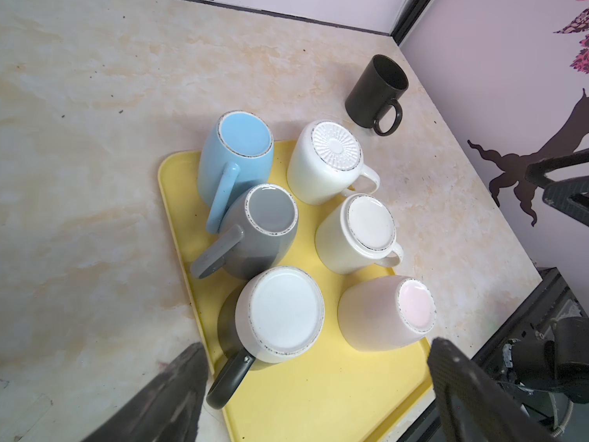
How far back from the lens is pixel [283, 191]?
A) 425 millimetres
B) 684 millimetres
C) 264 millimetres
C
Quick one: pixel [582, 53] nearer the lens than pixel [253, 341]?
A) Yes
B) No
B
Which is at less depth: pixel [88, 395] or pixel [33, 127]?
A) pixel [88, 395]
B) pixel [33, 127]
A
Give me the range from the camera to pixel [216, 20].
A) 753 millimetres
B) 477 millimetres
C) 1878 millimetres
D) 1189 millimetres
B
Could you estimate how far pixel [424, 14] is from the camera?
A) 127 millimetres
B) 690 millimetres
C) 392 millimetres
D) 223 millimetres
B
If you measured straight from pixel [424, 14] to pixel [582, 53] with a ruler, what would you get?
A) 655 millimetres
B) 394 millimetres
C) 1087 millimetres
B
